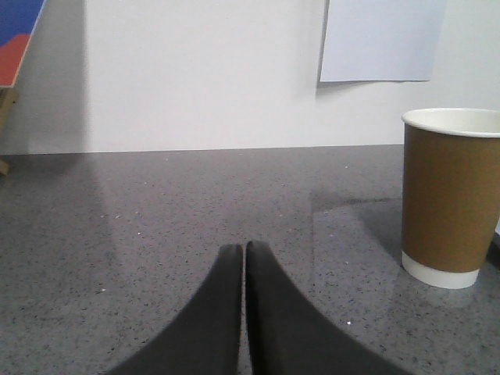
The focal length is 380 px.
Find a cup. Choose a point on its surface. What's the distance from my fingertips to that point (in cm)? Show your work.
Where the fingertips would meet: pixel (242, 266), depth ≈ 12.0 cm
Cup: pixel (451, 144), depth ≈ 26.7 cm
Ahead = object depth - fingertip depth = 26.7 - 12.0 = 14.7 cm
Right of the fingertips ≈ 14.4 cm
Down from the fingertips ≈ -4.8 cm
Distance = √(ahead² + right² + down²) = √(14.7² + 14.4² + (-4.8)²) = 21.1 cm
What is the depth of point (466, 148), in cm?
26.3
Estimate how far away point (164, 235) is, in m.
0.39
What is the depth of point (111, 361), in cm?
24.4
